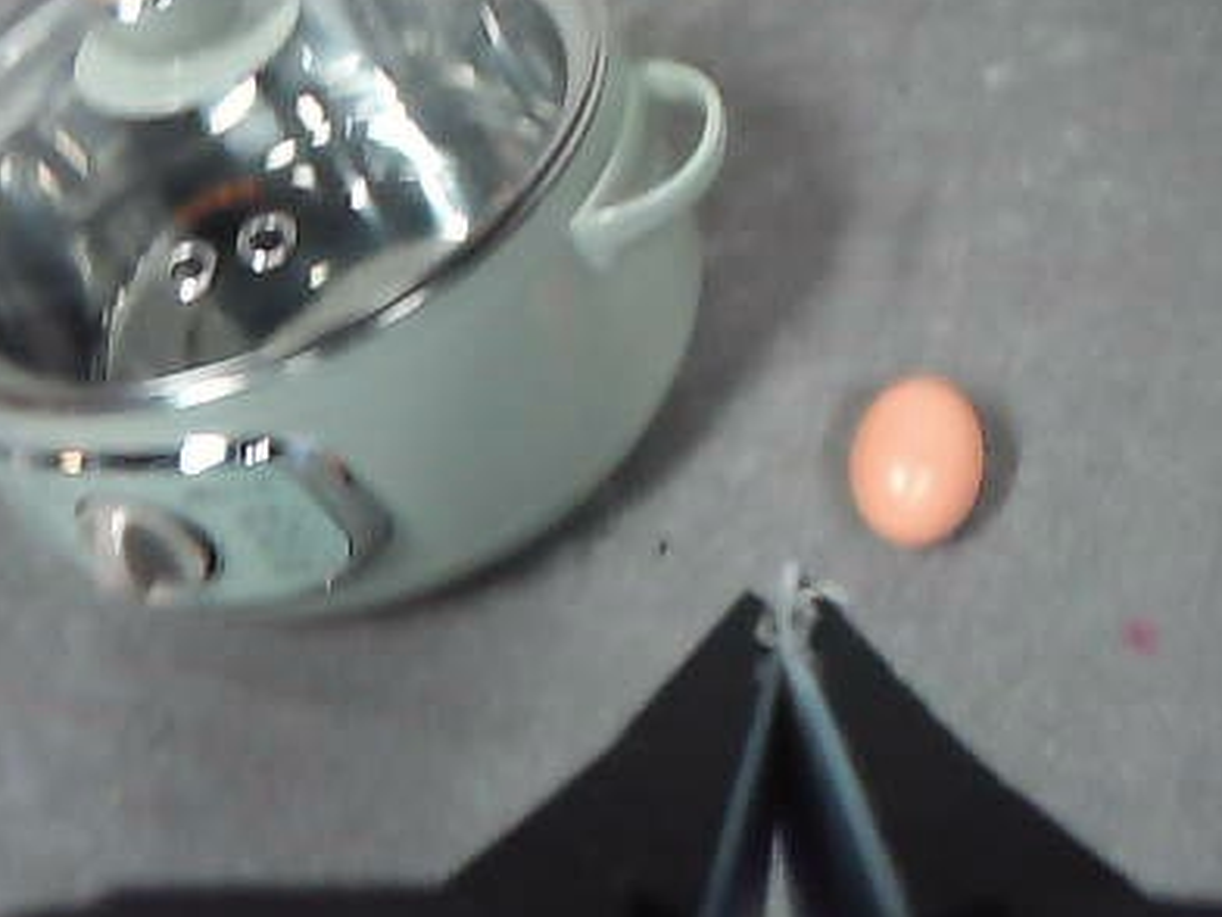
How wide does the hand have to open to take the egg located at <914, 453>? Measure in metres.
0.043 m
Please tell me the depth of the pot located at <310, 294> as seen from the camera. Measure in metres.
0.527 m
